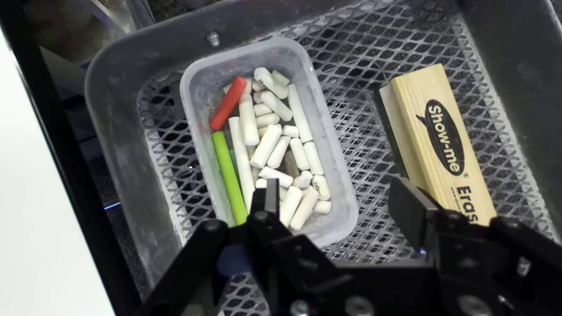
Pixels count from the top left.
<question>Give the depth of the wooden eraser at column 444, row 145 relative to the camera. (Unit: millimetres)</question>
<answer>211 millimetres</answer>
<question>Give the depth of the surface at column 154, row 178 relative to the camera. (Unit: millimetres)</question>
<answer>232 millimetres</answer>
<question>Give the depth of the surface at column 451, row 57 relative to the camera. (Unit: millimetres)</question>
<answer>251 millimetres</answer>
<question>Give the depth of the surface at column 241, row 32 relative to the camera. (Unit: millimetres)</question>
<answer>229 millimetres</answer>
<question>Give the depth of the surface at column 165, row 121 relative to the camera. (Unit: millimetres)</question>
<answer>242 millimetres</answer>
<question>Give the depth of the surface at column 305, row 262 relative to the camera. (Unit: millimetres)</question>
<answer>88 millimetres</answer>
